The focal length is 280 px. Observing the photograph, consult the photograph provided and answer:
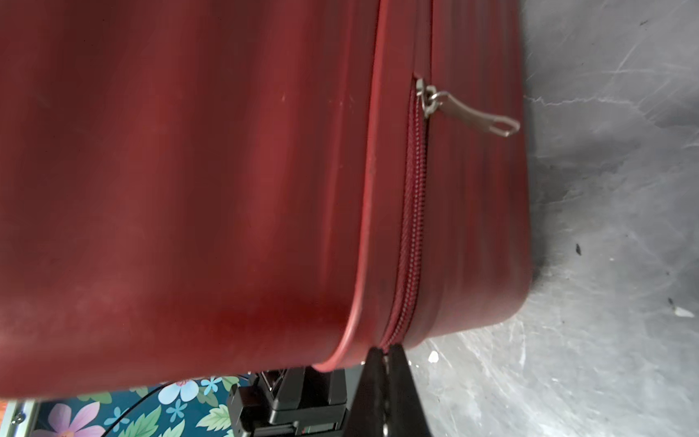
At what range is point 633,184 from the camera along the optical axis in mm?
134

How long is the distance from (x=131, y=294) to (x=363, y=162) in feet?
0.239

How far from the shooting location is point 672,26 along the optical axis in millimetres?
122

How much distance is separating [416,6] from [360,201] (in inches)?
3.39

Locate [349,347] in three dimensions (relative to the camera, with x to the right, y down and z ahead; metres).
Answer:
(0.001, 0.044, 0.104)

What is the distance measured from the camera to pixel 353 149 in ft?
0.323

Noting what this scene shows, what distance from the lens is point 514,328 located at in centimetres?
18.9

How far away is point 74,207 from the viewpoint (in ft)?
0.233

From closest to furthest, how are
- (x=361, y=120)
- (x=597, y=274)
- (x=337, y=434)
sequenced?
(x=361, y=120), (x=597, y=274), (x=337, y=434)

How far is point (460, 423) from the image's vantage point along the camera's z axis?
22.2 cm

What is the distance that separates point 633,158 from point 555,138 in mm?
46

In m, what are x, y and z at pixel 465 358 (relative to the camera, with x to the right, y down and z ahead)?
(0.097, 0.108, 0.223)

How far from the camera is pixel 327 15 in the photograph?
0.320ft

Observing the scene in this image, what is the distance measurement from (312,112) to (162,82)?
4.0cm

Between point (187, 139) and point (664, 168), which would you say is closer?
point (187, 139)

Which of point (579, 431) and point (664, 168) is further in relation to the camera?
point (579, 431)

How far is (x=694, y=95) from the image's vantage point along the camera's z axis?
0.375 feet

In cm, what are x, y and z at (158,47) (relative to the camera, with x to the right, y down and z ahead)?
(-5.0, -4.2, 7.7)

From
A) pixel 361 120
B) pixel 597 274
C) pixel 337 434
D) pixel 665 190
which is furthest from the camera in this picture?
pixel 337 434

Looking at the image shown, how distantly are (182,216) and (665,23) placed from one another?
9.56 inches

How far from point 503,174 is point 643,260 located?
0.082m

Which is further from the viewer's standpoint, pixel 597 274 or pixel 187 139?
pixel 597 274

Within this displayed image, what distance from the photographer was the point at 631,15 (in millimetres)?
138
